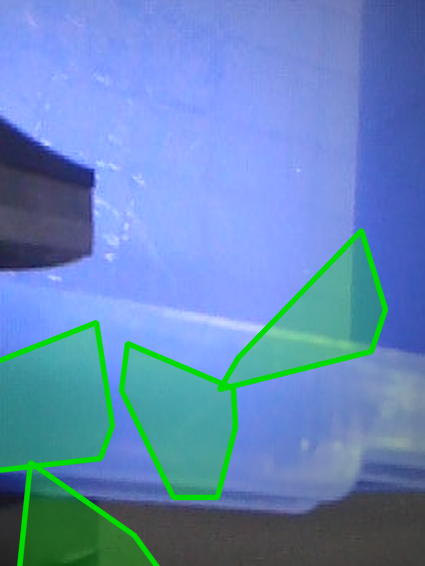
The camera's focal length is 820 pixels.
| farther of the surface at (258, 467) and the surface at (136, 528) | The surface at (136, 528). |
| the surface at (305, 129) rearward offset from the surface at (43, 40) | 47 millimeters. |
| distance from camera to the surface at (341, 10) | 340 millimeters. |
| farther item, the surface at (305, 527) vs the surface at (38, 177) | The surface at (305, 527). |
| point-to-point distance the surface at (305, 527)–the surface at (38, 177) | 453 millimeters. |
